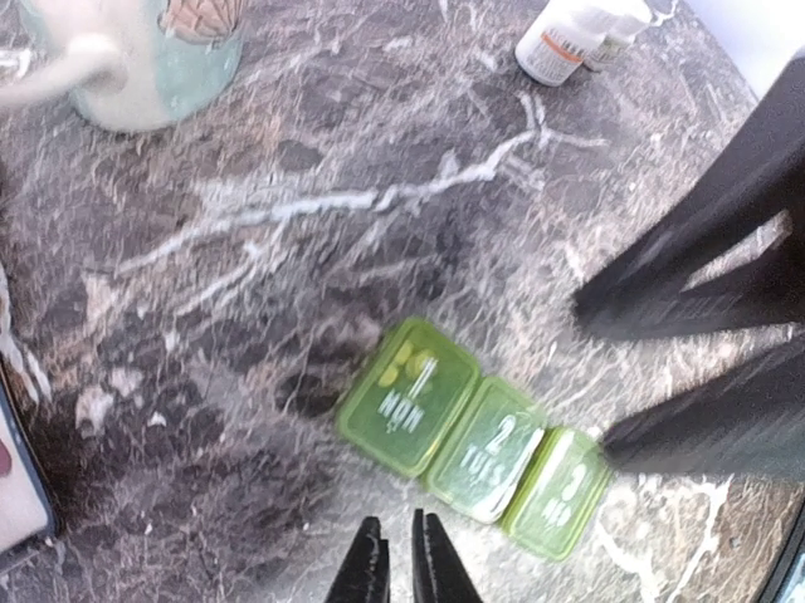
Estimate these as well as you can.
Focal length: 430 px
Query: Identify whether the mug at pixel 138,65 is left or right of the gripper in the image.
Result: left
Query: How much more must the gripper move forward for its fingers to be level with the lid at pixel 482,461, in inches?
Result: approx. 1 inch
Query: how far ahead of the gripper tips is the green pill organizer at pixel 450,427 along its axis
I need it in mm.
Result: approx. 30 millimetres
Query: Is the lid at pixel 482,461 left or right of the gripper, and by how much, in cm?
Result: right: 2 centimetres
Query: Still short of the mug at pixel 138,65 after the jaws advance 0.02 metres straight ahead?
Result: yes
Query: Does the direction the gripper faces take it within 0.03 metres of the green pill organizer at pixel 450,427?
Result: yes
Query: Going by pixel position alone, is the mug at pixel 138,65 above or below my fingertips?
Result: above
